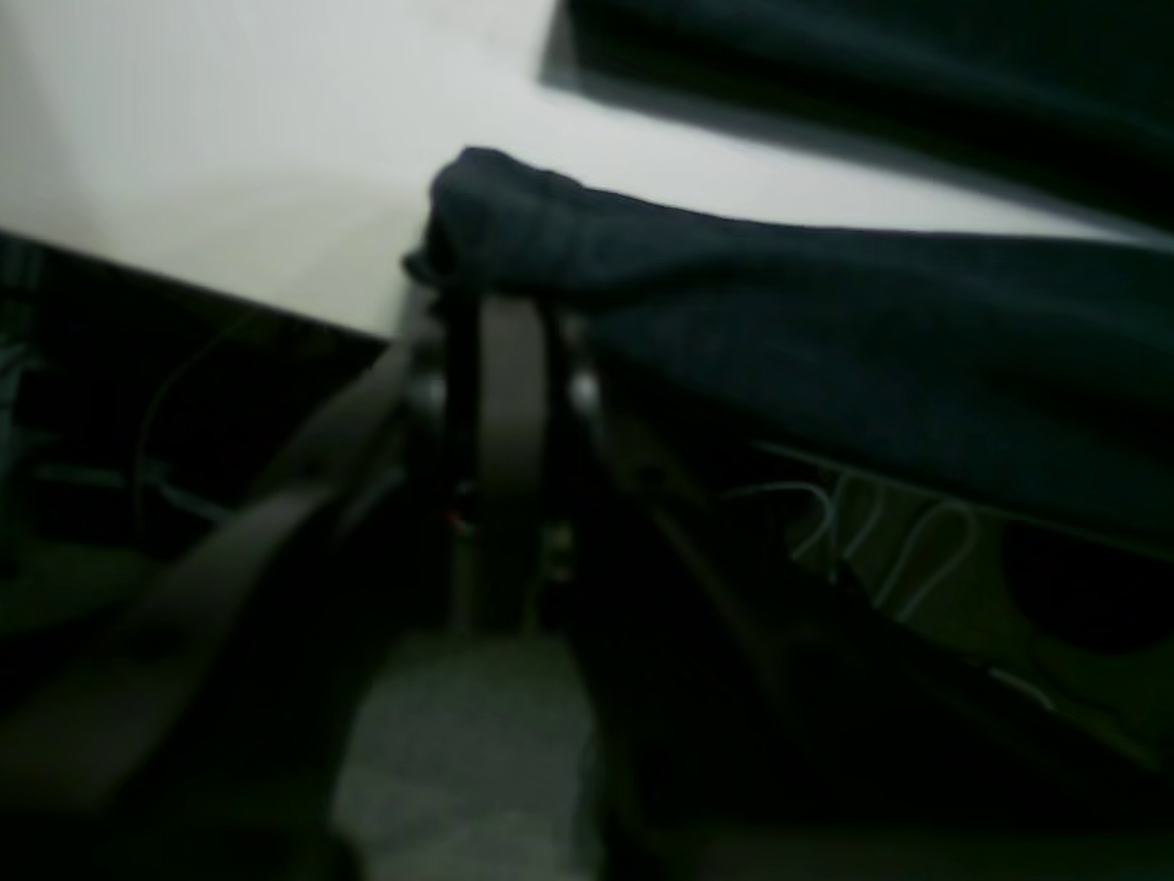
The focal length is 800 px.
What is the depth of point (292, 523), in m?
0.075
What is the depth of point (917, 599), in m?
0.926
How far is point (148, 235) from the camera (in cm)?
17.3
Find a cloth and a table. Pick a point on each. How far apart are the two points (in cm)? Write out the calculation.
Cloth: at (992, 333), depth ~ 15.9 cm
Table: at (189, 56), depth ~ 17.3 cm
Gap in the image plane ~ 17.8 cm
Depth gap = 17.3 - 15.9 = 1.4 cm
Straight-line distance = sqrt(gap in the image plane**2 + depth gap**2) = sqrt(17.8**2 + 1.4**2) = 17.9 cm
